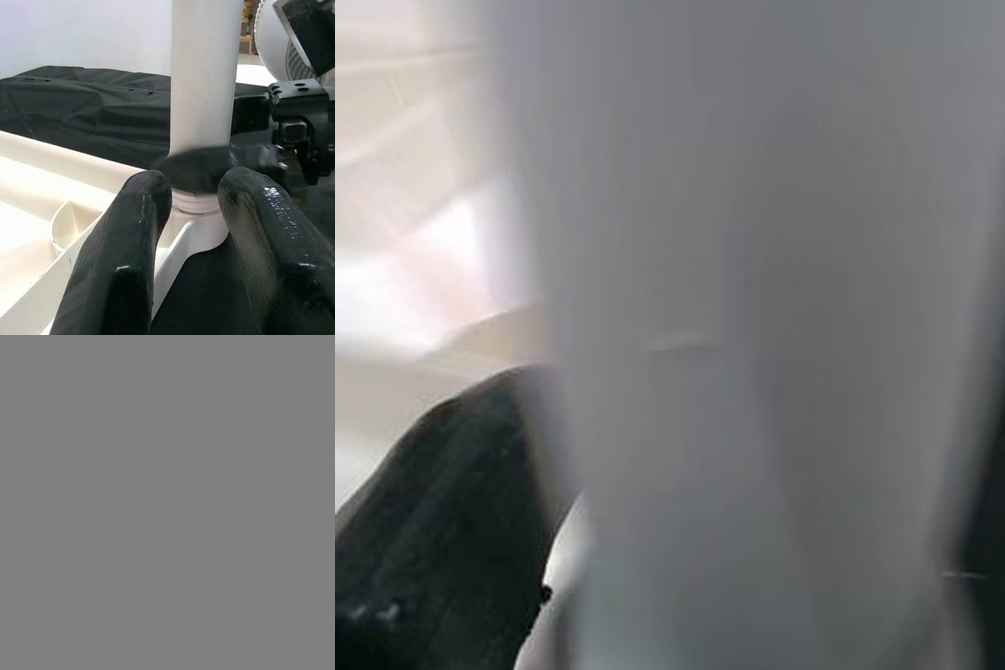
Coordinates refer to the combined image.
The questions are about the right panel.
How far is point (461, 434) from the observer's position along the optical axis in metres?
0.075

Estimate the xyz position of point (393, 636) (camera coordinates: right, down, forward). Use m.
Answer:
(-0.021, 0.023, 0.062)

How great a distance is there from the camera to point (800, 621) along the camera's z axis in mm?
72

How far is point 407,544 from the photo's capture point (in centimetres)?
6.5

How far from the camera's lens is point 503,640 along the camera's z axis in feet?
0.234

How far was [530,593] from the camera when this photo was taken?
0.076m

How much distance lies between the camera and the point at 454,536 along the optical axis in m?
0.069

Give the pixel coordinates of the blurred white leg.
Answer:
[752, 299]

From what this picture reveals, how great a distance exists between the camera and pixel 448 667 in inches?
2.57

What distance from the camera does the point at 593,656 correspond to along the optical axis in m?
0.084
